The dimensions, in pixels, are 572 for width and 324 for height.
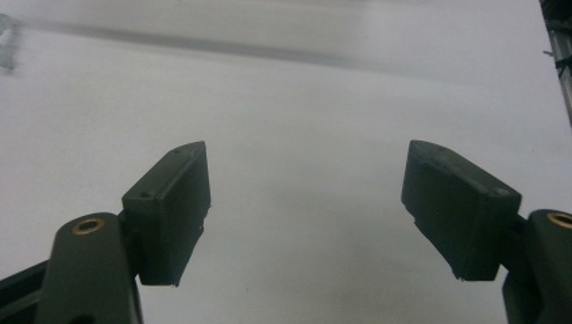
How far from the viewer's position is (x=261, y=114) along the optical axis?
167 millimetres

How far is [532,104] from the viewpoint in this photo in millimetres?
162

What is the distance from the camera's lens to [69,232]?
66 mm

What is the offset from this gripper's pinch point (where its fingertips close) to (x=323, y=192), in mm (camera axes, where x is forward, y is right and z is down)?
(33, 10, 6)

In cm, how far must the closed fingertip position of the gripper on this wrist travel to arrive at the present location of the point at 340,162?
4.5

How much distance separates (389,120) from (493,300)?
0.308ft

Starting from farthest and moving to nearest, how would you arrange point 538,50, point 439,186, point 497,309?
point 538,50 → point 497,309 → point 439,186

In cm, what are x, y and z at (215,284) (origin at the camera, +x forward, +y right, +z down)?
(12.9, -3.1, 5.3)

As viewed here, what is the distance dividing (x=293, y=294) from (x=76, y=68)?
0.196 meters

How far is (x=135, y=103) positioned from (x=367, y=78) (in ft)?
0.460

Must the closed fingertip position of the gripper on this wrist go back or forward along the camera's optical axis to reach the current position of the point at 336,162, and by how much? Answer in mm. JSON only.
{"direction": "forward", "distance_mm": 39}

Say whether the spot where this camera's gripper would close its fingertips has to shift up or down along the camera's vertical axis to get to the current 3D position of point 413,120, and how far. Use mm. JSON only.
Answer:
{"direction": "up", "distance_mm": 31}

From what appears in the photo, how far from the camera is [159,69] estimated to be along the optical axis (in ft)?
0.613

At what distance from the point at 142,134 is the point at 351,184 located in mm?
119

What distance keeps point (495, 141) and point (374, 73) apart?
7.5 centimetres

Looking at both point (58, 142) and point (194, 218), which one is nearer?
point (194, 218)

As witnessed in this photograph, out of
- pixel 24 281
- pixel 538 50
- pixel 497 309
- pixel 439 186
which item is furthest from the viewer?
pixel 538 50

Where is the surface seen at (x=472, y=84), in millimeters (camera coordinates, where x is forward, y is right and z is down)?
(170, 110, -46)

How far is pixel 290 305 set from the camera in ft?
0.405

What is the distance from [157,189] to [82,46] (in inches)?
7.45

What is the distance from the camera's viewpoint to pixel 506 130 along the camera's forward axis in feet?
0.510

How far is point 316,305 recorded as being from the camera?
123mm

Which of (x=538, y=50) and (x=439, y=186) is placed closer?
(x=439, y=186)

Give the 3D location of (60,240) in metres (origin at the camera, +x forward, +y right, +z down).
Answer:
(0.063, -0.049, 0.017)

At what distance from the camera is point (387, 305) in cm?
12.2

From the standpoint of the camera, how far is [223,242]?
0.136 meters

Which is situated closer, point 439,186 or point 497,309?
point 439,186
